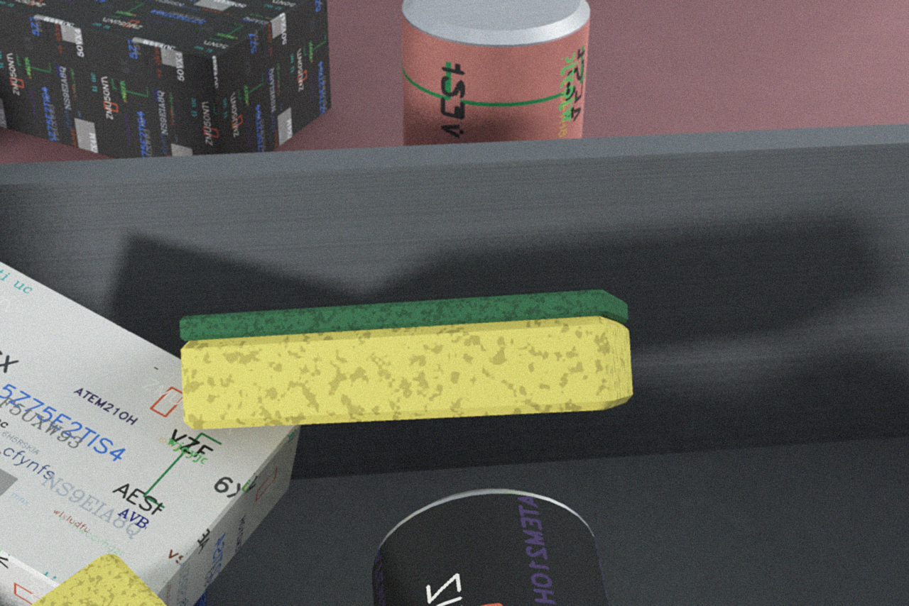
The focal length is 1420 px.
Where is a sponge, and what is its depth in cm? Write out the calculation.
Position in the image: (407, 360)
Edge pixels: (403, 302), (408, 419)
Apparent size = sqrt((408 - 403)^2 + (419 - 302)^2) = 117 px
Real size ≈ 2.7 cm
Distance from the camera = focal length * real size / apparent size = 1420 * 2.7 / 117 = 32.8 cm
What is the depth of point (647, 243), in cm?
44.2
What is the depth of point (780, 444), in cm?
49.5
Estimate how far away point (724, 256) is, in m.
0.448
